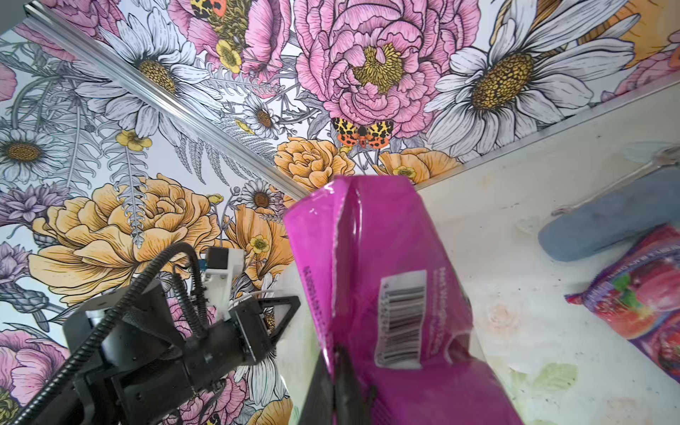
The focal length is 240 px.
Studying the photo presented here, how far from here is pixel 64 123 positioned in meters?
0.55

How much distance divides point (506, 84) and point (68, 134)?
0.94 meters

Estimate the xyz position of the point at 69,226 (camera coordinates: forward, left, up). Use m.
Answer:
(0.518, 0.574, 0.000)

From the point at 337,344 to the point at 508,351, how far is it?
0.41m

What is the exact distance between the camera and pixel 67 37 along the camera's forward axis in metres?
0.57

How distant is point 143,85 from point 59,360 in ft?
2.07

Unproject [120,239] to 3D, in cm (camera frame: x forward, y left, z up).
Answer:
(56.5, 50.4, -3.1)

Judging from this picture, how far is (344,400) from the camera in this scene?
0.06 metres

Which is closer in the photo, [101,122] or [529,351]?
[529,351]

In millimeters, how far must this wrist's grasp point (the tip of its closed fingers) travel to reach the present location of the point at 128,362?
213

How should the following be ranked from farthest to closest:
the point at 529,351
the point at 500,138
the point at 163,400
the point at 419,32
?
1. the point at 500,138
2. the point at 419,32
3. the point at 529,351
4. the point at 163,400

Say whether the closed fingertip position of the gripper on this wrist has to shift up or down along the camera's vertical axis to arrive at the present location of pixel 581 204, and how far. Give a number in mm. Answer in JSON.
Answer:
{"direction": "up", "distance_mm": 82}

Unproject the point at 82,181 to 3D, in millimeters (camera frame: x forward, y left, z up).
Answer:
(546, 574, 96)

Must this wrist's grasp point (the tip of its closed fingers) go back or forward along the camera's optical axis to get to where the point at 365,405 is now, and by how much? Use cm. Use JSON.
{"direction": "back", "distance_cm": 3.2}

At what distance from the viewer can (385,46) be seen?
1.456 ft

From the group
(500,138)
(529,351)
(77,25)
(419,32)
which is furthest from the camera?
(77,25)

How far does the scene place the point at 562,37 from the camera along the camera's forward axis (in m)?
0.37

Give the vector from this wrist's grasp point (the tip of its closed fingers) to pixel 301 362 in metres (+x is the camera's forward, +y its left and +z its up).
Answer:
(0.230, 0.041, -0.124)

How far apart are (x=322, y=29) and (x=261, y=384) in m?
0.83

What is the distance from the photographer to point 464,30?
15.49 inches

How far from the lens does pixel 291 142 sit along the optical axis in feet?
2.34

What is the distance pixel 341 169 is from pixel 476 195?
1.271ft

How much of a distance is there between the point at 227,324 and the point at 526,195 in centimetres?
53.3

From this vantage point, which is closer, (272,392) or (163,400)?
(163,400)

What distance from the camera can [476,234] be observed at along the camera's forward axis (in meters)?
0.48

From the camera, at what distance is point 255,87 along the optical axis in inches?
23.36

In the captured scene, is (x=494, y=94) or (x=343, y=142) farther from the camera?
(x=343, y=142)
